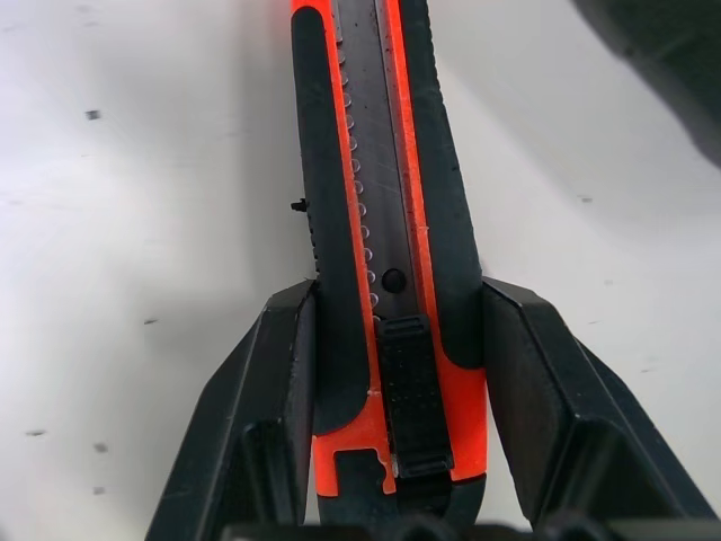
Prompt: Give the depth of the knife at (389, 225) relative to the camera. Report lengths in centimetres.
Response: Around 9 cm

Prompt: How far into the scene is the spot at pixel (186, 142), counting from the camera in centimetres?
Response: Around 10 cm

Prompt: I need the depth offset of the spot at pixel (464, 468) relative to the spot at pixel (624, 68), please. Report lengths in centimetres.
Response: Around -2 cm

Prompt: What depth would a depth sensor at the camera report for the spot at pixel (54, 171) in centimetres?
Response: Around 10 cm

